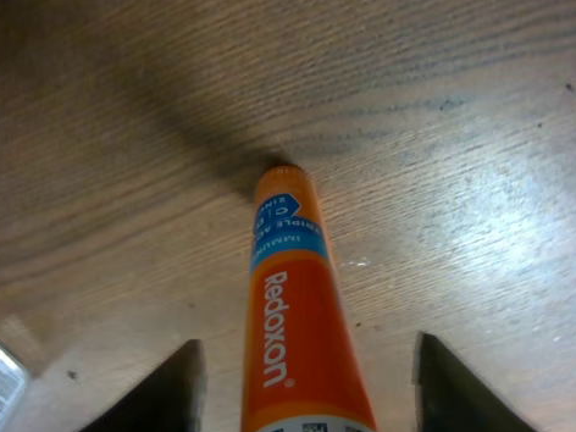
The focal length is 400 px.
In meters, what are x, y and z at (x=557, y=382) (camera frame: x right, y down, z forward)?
(0.174, 0.108, 0.250)

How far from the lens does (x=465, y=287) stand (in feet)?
0.694

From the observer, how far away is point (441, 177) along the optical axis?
18.1 centimetres

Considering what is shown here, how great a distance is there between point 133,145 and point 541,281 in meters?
0.218

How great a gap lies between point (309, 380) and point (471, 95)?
14.3 centimetres

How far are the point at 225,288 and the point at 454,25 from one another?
0.515ft

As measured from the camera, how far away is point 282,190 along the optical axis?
15.1 cm

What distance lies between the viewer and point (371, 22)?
0.151 m

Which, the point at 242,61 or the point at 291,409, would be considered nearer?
the point at 291,409

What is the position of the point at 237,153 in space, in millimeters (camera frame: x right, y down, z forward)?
(-22, -27, 172)

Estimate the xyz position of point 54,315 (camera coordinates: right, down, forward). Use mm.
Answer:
(-122, 52, 207)

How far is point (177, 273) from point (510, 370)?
0.211m

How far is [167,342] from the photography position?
0.719ft

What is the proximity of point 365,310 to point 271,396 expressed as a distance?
152 mm

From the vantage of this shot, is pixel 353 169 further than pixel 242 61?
Yes

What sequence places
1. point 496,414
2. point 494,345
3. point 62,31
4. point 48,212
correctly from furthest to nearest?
point 494,345
point 48,212
point 62,31
point 496,414

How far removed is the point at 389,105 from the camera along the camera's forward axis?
0.543 ft

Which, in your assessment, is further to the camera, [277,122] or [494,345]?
[494,345]

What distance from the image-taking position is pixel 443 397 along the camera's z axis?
74mm

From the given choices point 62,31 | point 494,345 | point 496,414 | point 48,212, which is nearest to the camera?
point 496,414

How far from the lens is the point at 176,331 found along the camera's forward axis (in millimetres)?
216

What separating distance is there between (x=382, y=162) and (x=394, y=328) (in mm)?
100

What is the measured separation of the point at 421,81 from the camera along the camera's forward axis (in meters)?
0.161
